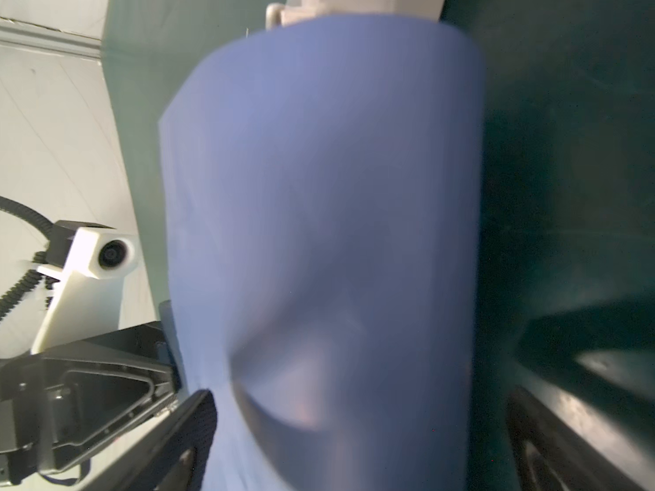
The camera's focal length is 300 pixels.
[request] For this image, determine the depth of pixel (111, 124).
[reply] ~684 mm.
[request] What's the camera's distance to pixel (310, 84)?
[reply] ~63 mm.
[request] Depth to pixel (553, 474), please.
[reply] ~67 mm.
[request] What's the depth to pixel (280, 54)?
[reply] ~66 mm.
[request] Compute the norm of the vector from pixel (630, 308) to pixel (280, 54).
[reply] ~114 mm.
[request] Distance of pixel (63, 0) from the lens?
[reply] ~547 mm.
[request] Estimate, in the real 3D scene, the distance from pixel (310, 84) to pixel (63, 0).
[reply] ~756 mm.
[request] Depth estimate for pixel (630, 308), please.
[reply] ~78 mm.
